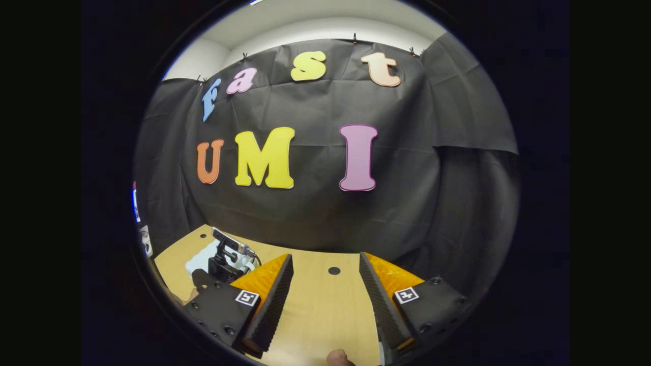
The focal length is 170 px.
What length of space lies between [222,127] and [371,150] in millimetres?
839

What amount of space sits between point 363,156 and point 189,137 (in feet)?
3.802

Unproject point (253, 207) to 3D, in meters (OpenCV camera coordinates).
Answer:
(-0.374, 0.052, 0.826)

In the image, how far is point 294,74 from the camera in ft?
2.014

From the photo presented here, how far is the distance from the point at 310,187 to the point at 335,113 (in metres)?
0.399

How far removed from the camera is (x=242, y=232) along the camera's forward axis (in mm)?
883

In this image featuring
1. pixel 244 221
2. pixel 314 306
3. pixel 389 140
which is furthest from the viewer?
pixel 244 221

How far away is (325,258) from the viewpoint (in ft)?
2.662

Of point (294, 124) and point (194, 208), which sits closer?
point (294, 124)

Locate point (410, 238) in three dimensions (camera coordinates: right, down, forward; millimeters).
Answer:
(447, 234, 765)

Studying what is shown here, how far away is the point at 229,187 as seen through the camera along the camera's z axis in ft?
2.717

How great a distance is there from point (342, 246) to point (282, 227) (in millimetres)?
330

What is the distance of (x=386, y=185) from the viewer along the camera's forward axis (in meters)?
0.713

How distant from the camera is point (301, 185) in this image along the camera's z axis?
2.466 feet

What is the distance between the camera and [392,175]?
701 millimetres

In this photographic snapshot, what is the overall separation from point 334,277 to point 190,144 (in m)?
1.276

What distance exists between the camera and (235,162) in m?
0.786

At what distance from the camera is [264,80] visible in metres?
0.655

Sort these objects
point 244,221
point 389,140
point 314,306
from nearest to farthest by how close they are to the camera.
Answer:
point 314,306 → point 389,140 → point 244,221

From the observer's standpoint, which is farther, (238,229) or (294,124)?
(238,229)

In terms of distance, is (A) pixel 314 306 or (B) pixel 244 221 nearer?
(A) pixel 314 306

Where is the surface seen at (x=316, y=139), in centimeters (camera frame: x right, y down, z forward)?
(-3.6, -29.3, 69.1)

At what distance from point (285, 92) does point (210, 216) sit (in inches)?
37.87
